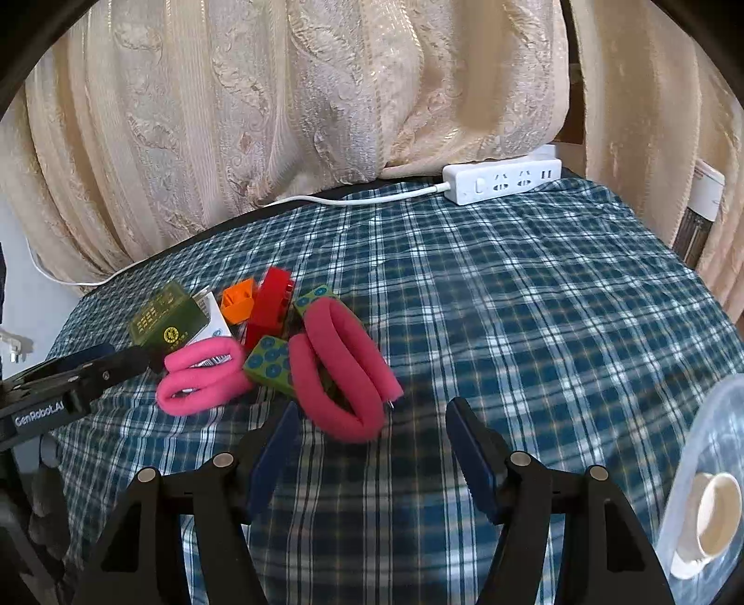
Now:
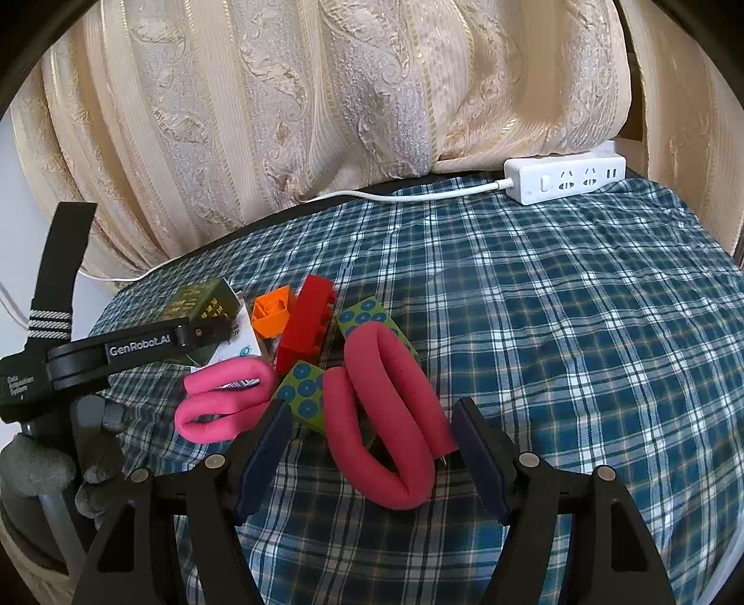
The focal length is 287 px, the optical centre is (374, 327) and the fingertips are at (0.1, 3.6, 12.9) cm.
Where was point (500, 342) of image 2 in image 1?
[430, 315]
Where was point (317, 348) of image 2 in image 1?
[279, 325]
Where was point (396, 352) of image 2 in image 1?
[348, 321]
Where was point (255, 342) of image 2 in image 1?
[225, 325]
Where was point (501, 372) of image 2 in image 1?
[431, 337]
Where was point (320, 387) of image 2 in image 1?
[284, 353]
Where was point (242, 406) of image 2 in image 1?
[217, 378]
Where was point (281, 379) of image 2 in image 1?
[249, 351]
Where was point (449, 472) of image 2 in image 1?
[392, 414]
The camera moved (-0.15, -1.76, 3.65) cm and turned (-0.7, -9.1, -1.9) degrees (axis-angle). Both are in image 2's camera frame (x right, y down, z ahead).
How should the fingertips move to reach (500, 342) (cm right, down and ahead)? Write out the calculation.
In image 1: (430, 315)
Lens distortion: too large to triangulate
Estimated depth ≈ 15.1 cm
Right of the camera ≈ 7.1 cm
Down from the camera ≈ 0.9 cm
Offset = (right, down, depth) − fingertips = (7.1, 0.9, 15.1) − (0.1, 3.6, 12.9) = (7.0, -2.7, 2.2) cm
Between the fingers? no
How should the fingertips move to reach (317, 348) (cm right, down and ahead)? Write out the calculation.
In image 1: (279, 325)
Lens distortion: small
With the camera's turn undone = (279, 325) rotated by (0.7, 9.1, 1.9) degrees = (328, 319)
Shift in y = 319 − 348 = -29 px
Pixels from centre = 319 − 327 = -8 px
Depth = (focal length × move down − pixels from centre × move ahead) / shift = (287 × (-1.76) − (-8) × 3.65) / (-29) = (-505.12 − (-29.2)) / (-29) = -475.92 / (-29) = 16.4 cm
Right of the camera = (x − centre x) × depth / focal length = (317 − 374) × 16.4 / 287 = -3.3 cm
Down from the camera = (y − centre y) × depth / focal length = (348 − 327) × 16.4 / 287 = 1.2 cm
Offset = (right, down, depth) − fingertips = (-3.3, 1.2, 16.4) − (0.1, 3.6, 12.9) = (-3.4, -2.4, 3.5) cm
Between the fingers? no
